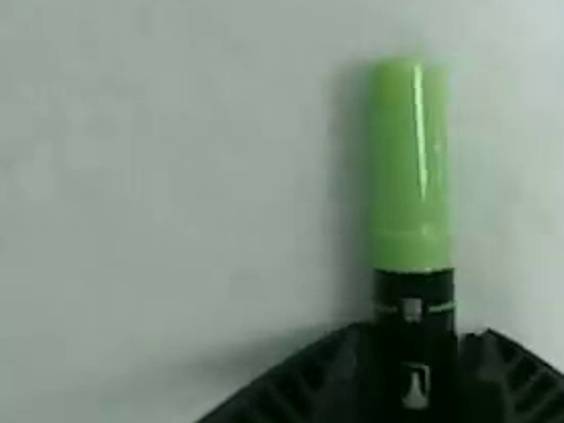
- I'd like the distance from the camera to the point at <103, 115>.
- 12.6 centimetres
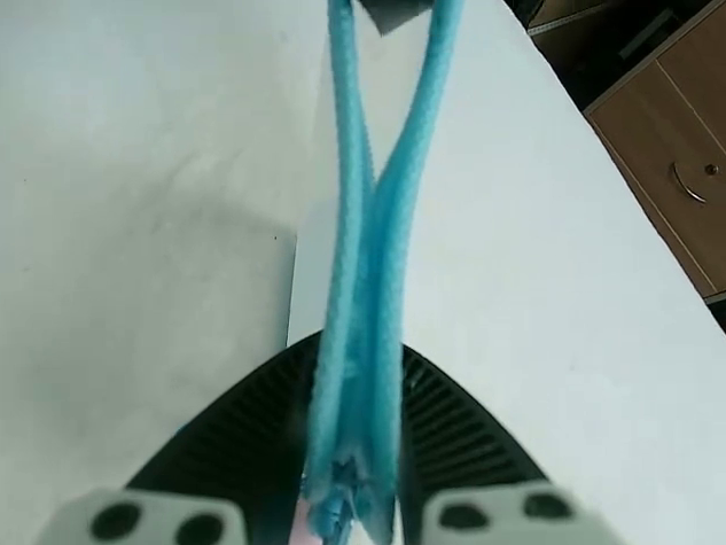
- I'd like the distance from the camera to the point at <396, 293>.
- 11.5 centimetres
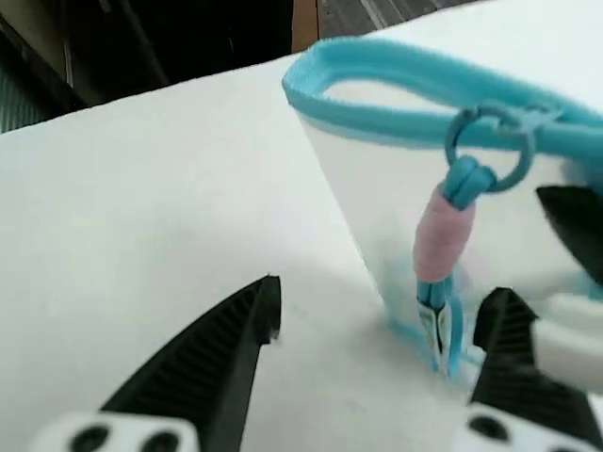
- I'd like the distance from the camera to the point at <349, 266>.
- 33.0 centimetres
